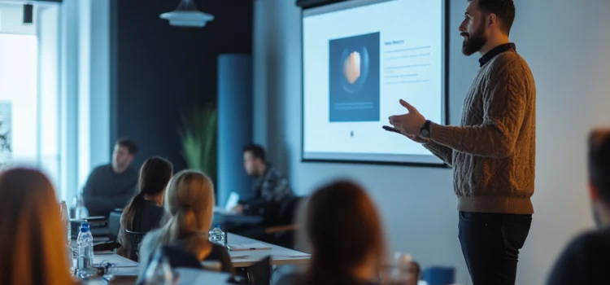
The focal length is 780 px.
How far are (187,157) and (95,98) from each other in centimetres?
116

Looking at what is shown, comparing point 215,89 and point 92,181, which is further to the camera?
point 215,89

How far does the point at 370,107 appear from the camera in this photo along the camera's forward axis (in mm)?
6793

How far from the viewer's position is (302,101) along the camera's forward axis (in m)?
7.75

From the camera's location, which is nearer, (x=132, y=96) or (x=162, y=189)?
(x=162, y=189)

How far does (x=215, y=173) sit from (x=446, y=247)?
3344 mm

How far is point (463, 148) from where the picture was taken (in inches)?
124

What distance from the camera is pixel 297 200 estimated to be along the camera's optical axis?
721 centimetres

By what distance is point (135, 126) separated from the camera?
27.5ft

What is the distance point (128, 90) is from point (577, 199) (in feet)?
16.5

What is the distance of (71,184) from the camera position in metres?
8.77

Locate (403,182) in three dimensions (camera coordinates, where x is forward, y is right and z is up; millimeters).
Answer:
(6465, 817, -333)

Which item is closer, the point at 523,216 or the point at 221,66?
the point at 523,216

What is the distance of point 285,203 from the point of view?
287 inches

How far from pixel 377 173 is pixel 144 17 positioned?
325 centimetres

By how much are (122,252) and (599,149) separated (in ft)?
10.7

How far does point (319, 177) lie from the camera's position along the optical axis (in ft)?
24.9

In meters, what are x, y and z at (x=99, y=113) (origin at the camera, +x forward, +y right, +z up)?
(8.43, -2.21, 0.31)

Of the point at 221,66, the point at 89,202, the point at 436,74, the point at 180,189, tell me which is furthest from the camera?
the point at 221,66

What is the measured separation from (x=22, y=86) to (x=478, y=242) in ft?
21.6

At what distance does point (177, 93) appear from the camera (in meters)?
8.62

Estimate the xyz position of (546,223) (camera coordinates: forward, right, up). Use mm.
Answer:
(5215, 1614, -540)

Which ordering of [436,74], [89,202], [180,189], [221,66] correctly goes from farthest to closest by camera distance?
[221,66] → [89,202] → [436,74] → [180,189]
